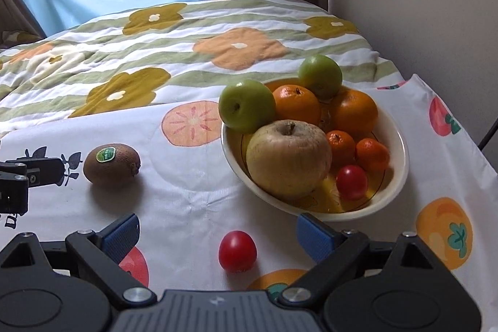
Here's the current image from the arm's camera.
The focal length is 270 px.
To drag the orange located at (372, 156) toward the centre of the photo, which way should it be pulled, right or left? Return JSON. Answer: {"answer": "left"}
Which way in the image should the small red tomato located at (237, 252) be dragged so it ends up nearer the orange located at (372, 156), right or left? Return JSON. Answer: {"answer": "right"}
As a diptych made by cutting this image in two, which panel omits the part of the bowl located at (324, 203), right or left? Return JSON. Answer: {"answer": "left"}
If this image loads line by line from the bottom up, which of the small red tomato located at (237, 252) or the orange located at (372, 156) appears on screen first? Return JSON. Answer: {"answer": "the small red tomato"}
